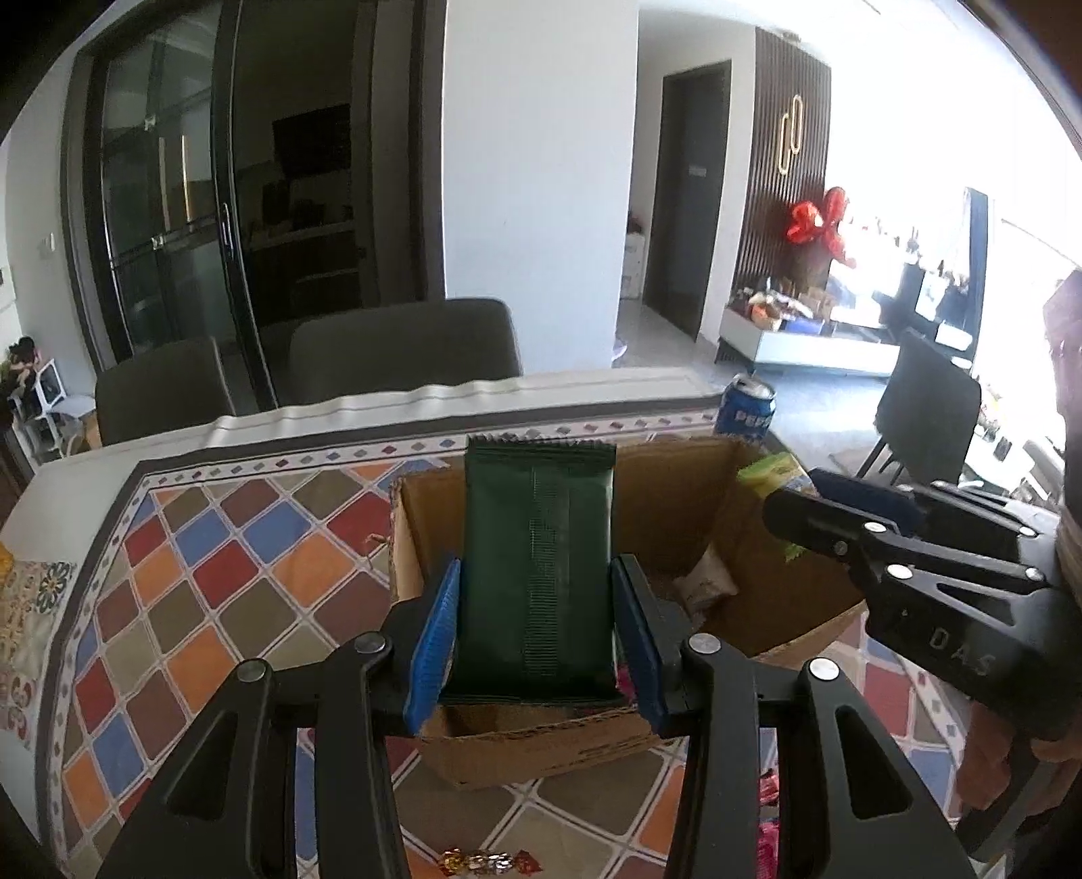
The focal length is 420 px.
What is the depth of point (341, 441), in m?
0.493
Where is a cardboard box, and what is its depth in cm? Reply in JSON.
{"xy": [677, 495], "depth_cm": 27.6}
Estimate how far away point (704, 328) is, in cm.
257.7
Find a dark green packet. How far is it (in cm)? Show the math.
Location: (535, 606)
Opposite edges: (462, 570), (607, 572)
Span in the image = sqrt((607 - 462)**2 + (572 - 570)**2) = 145 px
Real span ~ 4.1 cm
Distance from the camera = focal length * real span / span in the image = 420 * 4.1 / 145 = 11.9 cm
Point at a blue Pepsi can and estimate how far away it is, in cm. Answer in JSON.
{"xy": [745, 413], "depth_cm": 40.5}
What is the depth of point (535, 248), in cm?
119.7
